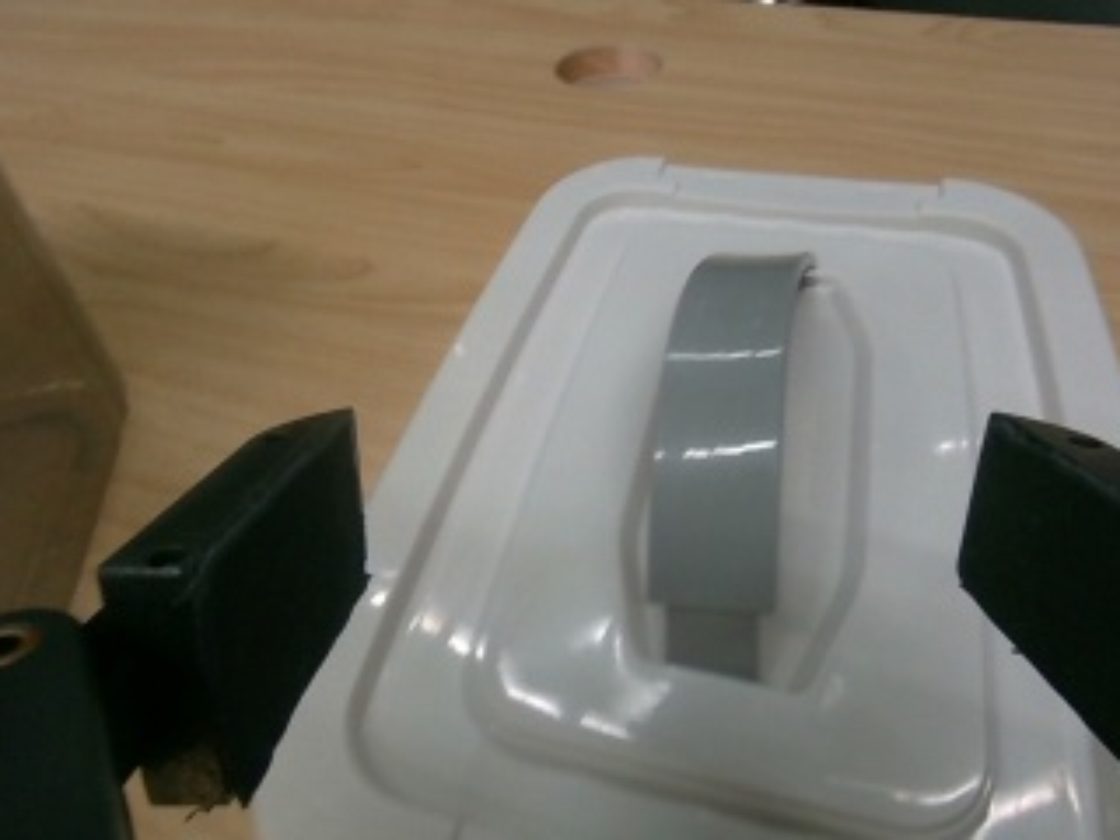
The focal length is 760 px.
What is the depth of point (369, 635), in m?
0.167
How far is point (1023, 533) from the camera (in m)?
0.080
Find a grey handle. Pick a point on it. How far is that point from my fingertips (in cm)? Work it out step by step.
Where the fingertips would meet: pixel (646, 478), depth ~ 11.2 cm
Grey handle: pixel (729, 456), depth ~ 14.4 cm
Forward = object depth - fingertip depth = 14.4 - 11.2 = 3.2 cm
Right of the fingertips ~ 1.8 cm
Down from the fingertips ~ -0.2 cm
Total distance = sqrt(forward**2 + right**2 + down**2) = sqrt(3.2**2 + 1.8**2 + (-0.2)**2) = 3.7 cm
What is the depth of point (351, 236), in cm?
27.1
